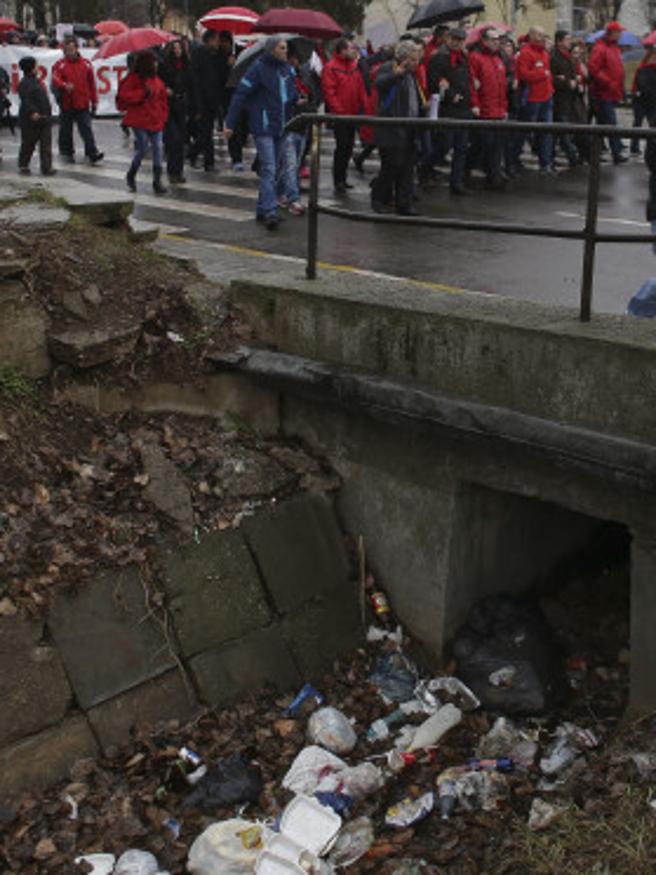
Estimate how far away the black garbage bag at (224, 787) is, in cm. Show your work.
Endpoints: (184, 800), (263, 781)
True size: about 35.7 cm
Apparent size = sqrt((263 - 184)^2 + (800 - 781)^2) = 81 px
Focal length: about 1190 px
Distance = focal length * true size / apparent size = 1190 * 35.7 / 81 = 524.5 cm
